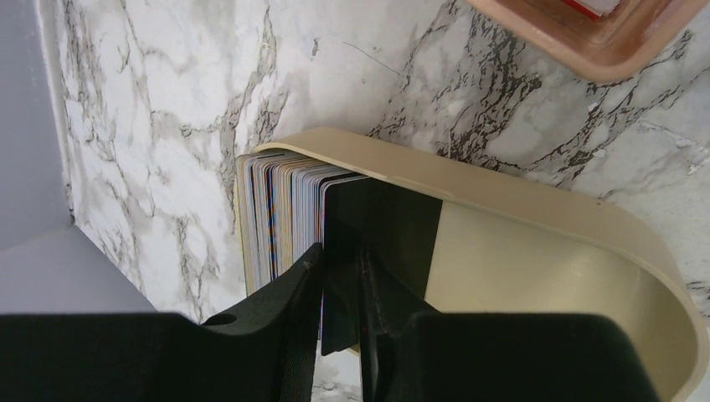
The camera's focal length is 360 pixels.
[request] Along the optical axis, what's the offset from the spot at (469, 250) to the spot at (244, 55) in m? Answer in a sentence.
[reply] The depth of the spot at (244, 55) minus the depth of the spot at (469, 250) comes out to 0.029m.
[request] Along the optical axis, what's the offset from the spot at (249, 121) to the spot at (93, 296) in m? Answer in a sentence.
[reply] The depth of the spot at (93, 296) minus the depth of the spot at (249, 121) comes out to 0.203m.
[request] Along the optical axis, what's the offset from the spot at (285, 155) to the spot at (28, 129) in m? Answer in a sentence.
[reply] The depth of the spot at (28, 129) minus the depth of the spot at (285, 155) comes out to 0.192m.
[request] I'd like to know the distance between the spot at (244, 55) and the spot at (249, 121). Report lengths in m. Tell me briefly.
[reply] Straight-line distance, the spot at (244, 55) to the spot at (249, 121): 0.037m.
